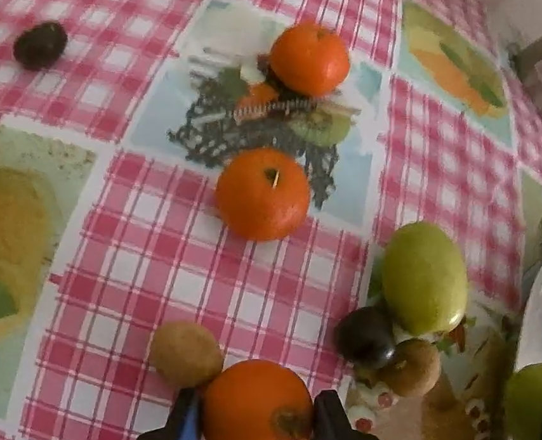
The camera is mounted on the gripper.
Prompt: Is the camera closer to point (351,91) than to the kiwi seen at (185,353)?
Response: no

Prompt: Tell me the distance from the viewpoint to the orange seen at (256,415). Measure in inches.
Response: 3.9 in

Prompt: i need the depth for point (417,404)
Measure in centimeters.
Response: 16.5 cm

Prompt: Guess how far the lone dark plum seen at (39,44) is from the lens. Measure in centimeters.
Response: 14.6 cm

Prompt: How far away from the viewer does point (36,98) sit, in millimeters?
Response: 153 mm

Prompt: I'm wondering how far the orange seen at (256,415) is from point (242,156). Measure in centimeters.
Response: 9.5 cm

